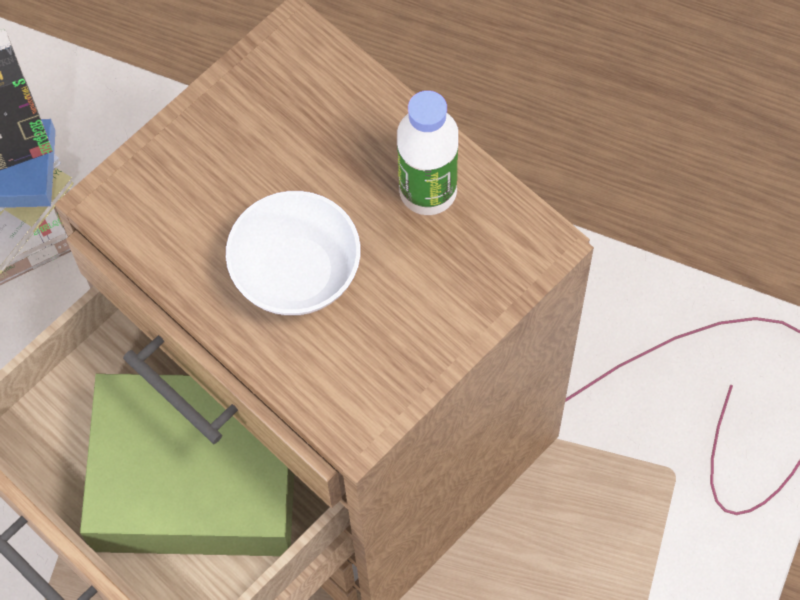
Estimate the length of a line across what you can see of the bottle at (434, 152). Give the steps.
True size ≈ 4.7 cm
Edges: (398, 152), (457, 152)
Size in the image = 457 - 398 = 59 px
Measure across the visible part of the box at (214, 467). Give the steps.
True size ≈ 17.9 cm
Edges: (87, 461), (292, 472)
Size in the image = √((292 - 87)² + (472 - 461)²) = 205 px
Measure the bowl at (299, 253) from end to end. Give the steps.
True size ≈ 10.9 cm
Edges: (226, 253), (359, 253)
Size in the image = 359 - 226 = 133 px
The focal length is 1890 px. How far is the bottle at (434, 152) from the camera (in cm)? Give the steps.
Depth = focal length × true size / size in the image = 1890 × 4.7 / 59 = 150.6 cm
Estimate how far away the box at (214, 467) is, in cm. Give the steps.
Depth = focal length × true size / size in the image = 1890 × 17.9 / 205 = 165.0 cm
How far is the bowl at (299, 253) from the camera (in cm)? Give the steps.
Depth = focal length × true size / size in the image = 1890 × 10.9 / 133 = 154.9 cm
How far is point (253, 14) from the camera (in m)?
3.062
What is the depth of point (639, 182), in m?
2.931
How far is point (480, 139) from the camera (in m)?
2.965
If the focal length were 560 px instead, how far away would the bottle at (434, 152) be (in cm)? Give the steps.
Depth = focal length × true size / size in the image = 560 × 4.7 / 59 = 44.6 cm
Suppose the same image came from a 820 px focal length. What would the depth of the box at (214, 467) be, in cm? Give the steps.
Depth = focal length × true size / size in the image = 820 × 17.9 / 205 = 71.6 cm
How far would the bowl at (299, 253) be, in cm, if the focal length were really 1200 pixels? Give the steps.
Depth = focal length × true size / size in the image = 1200 × 10.9 / 133 = 98.3 cm
